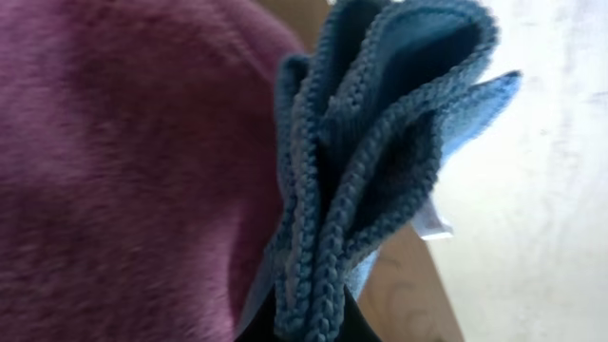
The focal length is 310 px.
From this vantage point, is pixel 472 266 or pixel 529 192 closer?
pixel 529 192

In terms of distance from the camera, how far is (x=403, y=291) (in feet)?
1.432

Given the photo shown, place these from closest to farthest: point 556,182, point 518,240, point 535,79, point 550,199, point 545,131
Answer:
point 535,79 → point 545,131 → point 556,182 → point 550,199 → point 518,240

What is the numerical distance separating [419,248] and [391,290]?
0.285 ft

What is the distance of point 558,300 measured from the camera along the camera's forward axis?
49.1 cm

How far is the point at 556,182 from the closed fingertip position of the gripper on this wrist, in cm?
32.2

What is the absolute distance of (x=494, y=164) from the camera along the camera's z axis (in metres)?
0.315

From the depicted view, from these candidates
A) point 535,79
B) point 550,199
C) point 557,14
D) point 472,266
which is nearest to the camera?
point 557,14

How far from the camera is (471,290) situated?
609mm

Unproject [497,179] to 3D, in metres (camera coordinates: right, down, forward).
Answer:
(0.205, 0.008, 0.330)

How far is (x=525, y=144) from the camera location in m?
0.279

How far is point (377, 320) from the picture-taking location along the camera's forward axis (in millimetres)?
386

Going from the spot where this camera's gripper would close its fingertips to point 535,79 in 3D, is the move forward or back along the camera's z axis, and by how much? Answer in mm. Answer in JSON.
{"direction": "forward", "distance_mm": 133}

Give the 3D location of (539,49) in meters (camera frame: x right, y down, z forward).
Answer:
(0.161, -0.085, 0.212)

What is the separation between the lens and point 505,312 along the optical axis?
0.625 metres

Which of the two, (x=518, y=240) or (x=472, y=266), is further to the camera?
(x=472, y=266)

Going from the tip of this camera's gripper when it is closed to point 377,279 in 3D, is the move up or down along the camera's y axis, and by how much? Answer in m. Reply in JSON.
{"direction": "down", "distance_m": 0.095}

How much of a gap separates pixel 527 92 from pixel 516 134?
0.048m

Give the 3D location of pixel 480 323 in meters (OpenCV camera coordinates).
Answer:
(0.433, 0.378, 0.762)

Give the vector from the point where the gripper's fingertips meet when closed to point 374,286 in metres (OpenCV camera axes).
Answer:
(0.082, 0.102, 0.269)

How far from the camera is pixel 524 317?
0.610 meters

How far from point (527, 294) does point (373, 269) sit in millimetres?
356

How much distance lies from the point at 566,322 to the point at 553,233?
12.24 inches

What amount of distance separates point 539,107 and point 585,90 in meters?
0.030

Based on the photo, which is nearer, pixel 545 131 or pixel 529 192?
pixel 545 131

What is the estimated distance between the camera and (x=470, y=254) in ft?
1.603

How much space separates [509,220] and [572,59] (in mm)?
230
